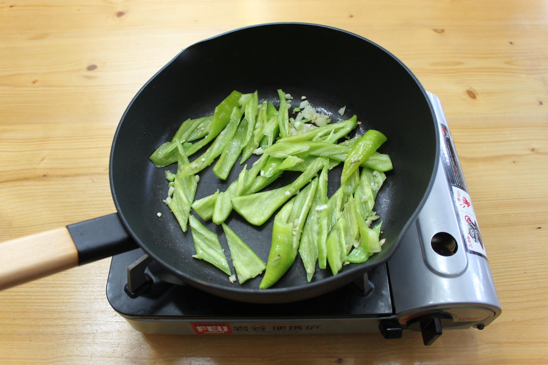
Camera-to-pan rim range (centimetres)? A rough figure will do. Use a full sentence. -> Judging by eye, the pan rim is 37 cm from the camera.
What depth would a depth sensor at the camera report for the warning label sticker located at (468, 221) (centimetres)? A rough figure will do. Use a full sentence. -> The range from the camera to the warning label sticker located at (468, 221) is 45 cm.
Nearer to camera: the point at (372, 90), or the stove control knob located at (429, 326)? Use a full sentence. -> Between the point at (372, 90) and the stove control knob located at (429, 326), the lens is nearest to the stove control knob located at (429, 326).
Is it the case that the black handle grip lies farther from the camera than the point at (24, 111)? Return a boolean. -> False
